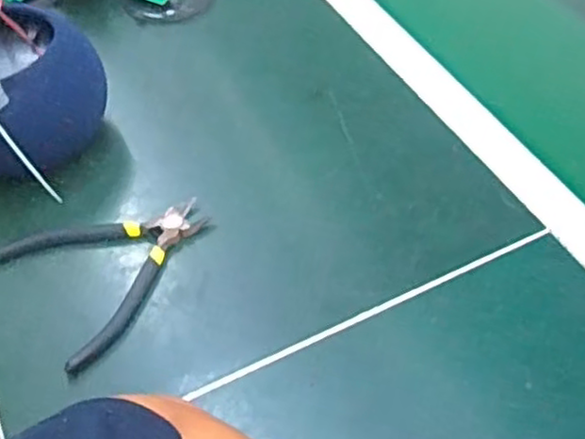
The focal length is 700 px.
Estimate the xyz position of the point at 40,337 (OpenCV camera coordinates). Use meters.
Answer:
(-0.167, 0.078, 0.462)

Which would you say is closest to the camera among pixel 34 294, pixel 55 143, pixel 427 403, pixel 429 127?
pixel 427 403

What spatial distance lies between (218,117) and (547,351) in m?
0.320

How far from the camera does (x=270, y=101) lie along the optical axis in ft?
2.014

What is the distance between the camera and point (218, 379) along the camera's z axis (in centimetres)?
44.7

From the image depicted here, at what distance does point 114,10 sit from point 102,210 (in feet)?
0.872

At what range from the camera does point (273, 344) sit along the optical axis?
0.462 metres

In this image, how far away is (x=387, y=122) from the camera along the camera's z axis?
1.972 feet

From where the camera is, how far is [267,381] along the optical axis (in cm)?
44.6

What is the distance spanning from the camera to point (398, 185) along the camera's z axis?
0.559 m

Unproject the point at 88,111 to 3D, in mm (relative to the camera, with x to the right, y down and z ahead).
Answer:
(-162, -85, 550)

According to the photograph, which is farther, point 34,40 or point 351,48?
point 351,48

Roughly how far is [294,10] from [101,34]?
191mm

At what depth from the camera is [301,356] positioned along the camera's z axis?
0.457 meters

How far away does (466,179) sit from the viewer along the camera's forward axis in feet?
1.840

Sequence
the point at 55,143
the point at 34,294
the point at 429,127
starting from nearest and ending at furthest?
the point at 34,294
the point at 55,143
the point at 429,127

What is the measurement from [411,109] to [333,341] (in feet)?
0.793

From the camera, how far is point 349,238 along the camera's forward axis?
0.521 m

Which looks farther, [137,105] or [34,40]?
[137,105]

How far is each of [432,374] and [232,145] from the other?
24.9 cm

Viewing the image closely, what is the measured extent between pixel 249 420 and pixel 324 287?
0.357 ft

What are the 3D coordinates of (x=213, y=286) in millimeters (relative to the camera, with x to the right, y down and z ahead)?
(-56, 47, 492)

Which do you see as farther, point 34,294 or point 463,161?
point 463,161
